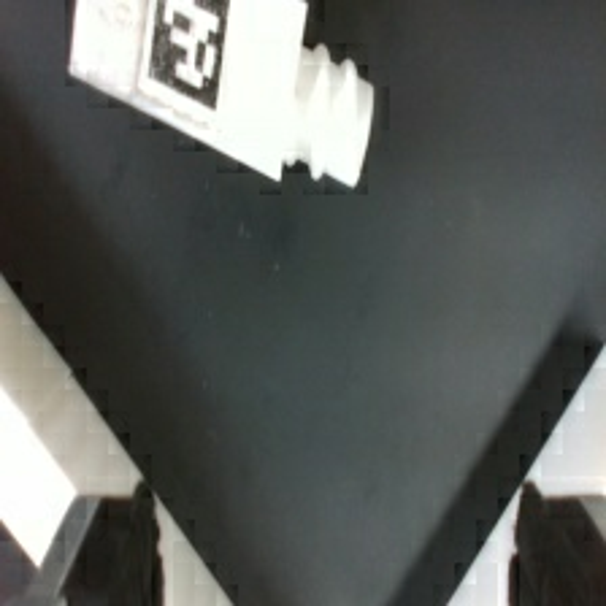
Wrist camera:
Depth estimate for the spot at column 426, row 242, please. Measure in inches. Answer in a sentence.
The camera is separated from the spot at column 426, row 242 by 6.6 in.
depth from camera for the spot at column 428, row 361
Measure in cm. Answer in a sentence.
The range from the camera to the spot at column 428, row 361 is 17.4 cm.
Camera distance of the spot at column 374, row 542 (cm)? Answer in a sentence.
The range from the camera to the spot at column 374, row 542 is 18.0 cm.
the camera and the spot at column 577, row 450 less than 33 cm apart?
yes
